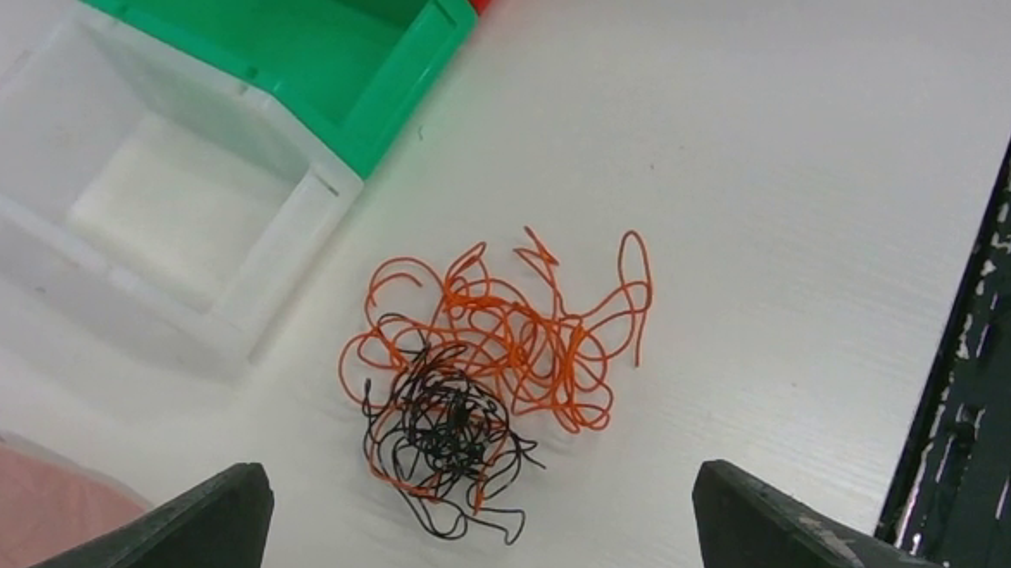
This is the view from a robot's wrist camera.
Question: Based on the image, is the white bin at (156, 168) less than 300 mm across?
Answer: Yes

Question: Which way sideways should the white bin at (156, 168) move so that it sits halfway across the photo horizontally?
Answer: right

